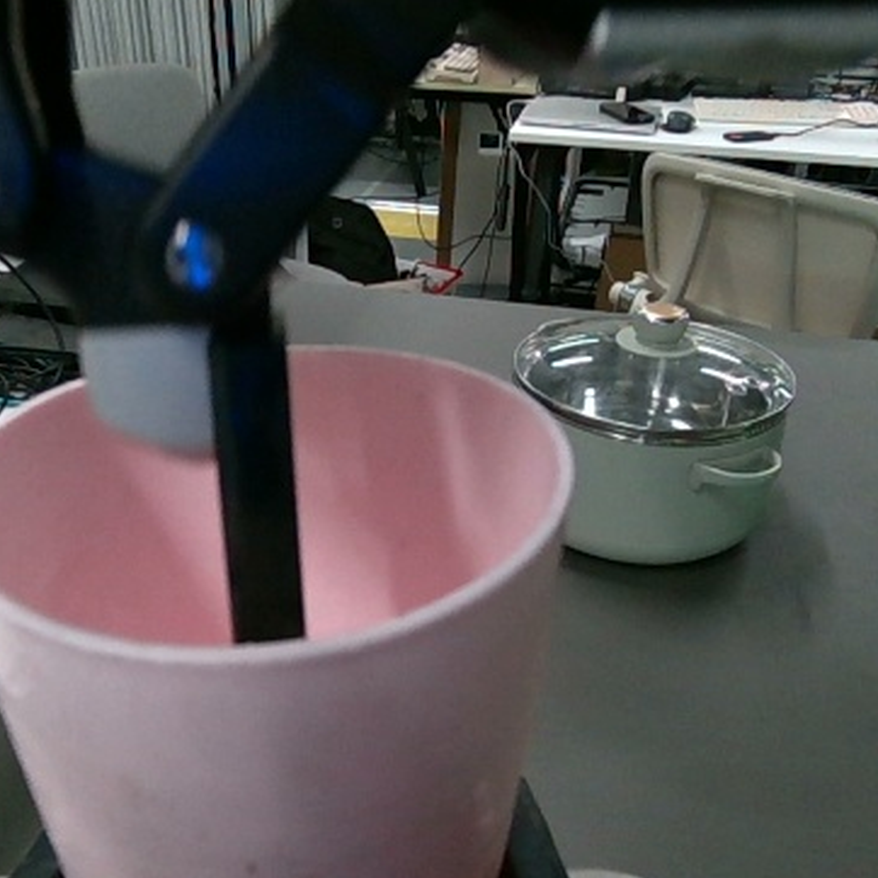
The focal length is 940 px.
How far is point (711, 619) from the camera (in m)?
0.762
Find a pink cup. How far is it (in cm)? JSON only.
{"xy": [272, 813], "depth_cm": 8.7}
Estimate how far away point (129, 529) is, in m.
0.138
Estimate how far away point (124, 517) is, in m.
0.137
